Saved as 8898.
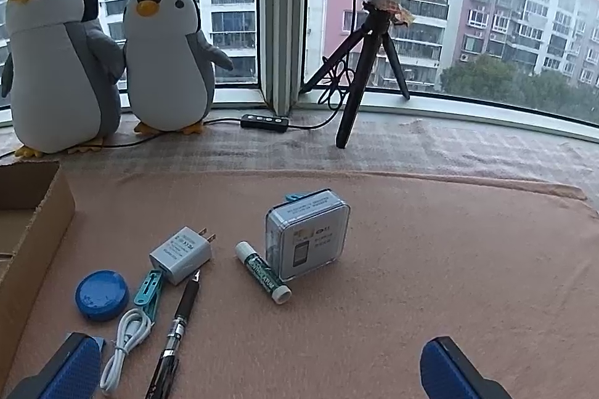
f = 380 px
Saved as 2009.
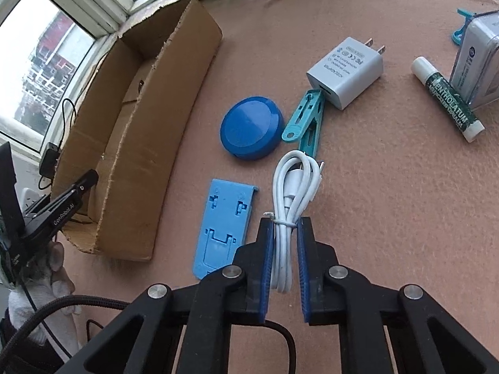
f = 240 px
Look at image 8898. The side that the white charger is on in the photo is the left.
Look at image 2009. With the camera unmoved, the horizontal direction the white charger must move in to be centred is left.
